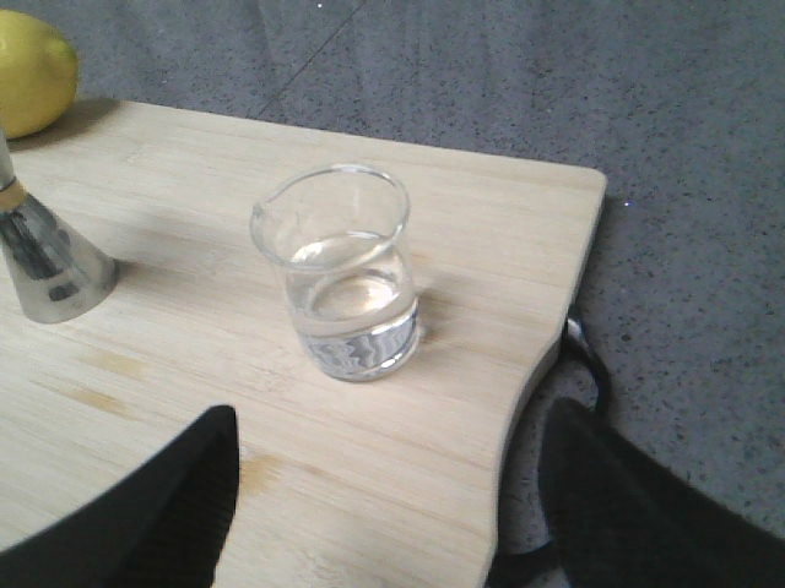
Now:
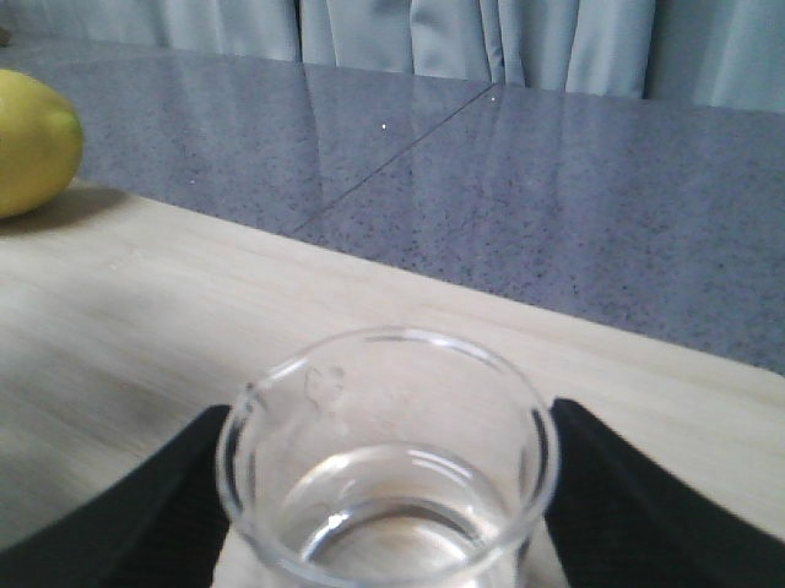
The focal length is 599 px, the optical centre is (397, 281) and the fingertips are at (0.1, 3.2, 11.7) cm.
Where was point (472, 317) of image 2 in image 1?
[397, 163]
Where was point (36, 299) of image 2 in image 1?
[81, 191]
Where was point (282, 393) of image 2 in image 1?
[277, 210]
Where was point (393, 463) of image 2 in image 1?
[343, 242]
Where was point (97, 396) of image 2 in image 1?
[157, 247]
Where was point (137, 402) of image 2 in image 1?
[181, 246]
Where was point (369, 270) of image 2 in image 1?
[321, 137]
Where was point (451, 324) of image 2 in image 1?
[384, 167]
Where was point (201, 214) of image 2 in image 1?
[182, 110]
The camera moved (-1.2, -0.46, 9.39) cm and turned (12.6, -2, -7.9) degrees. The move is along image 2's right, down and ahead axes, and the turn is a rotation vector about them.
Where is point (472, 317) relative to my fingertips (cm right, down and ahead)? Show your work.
In image 1: (397, 163)
Lens distortion: small
Corrected for the turn = (397, 163) rotated by (-12.6, 2, 7.9) degrees = (425, 298)
Parallax in x = 425 - 472 = -47 px
Pixels from centre = 425 - 397 = 28 px
Depth = (focal length × move right - pixels from centre × move ahead) / parallax = (599 × (-1.2) - 28 × 9.39) / (-47) = (-718.8 - 262.92) / (-47) = -981.72 / (-47) = 20.9 cm
Right of the camera = (x - centre x) × depth / focal length = (472 - 397) × 20.9 / 599 = 2.6 cm
Down from the camera = (y - centre y) × depth / focal length = (317 - 281) × 20.9 / 599 = 1.3 cm
Offset = (right, down, depth) - fingertips = (2.6, 1.3, 20.9) - (0.1, 3.2, 11.7) = (2.5, -1.9, 9.2) cm
Is that point where the fingertips would close? no
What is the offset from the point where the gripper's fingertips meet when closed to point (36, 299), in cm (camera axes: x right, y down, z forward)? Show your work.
In image 1: (81, 191)
Lens distortion: small
Corrected for the turn = (81, 191) rotated by (-12.6, 2, 7.9) degrees = (118, 284)
Parallax in x = 118 - 36 = 82 px
Pixels from centre = 118 - 397 = -279 px
Depth = (focal length × move right - pixels from centre × move ahead) / parallax = (599 × (-1.2) - (-279) × 9.39) / 82 = (-718.8 - (-2619.81)) / 82 = 1901.01 / 82 = 23.2 cm
Right of the camera ≈ -13.8 cm
Down from the camera ≈ 0.7 cm
Offset = (right, down, depth) - fingertips = (-13.8, 0.7, 23.2) - (0.1, 3.2, 11.7) = (-13.9, -2.5, 11.5) cm
Is that point where the fingertips would close? no
